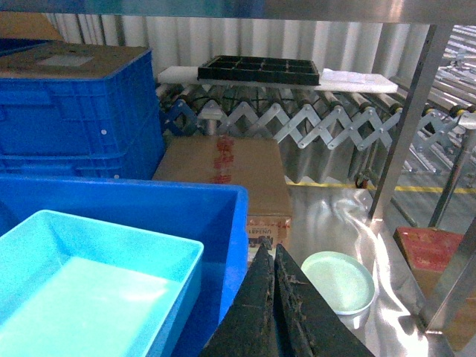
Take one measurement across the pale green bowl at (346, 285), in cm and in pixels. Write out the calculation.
Physical span ~ 18.1 cm
Endpoints: (320, 252), (365, 308)
Span in the image = sqrt((365 - 320)**2 + (308 - 252)**2) = 72 px
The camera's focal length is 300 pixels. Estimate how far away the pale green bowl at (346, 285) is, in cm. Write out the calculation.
Distance from the camera = focal length * physical span / span in the image = 300 * 18.1 / 72 = 75.4 cm
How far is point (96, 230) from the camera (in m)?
0.522
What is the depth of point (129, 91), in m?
0.698
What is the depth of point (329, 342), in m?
0.062
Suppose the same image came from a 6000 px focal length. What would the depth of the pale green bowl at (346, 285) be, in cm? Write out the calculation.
Distance from the camera = focal length * physical span / span in the image = 6000 * 18.1 / 72 = 1508.3 cm
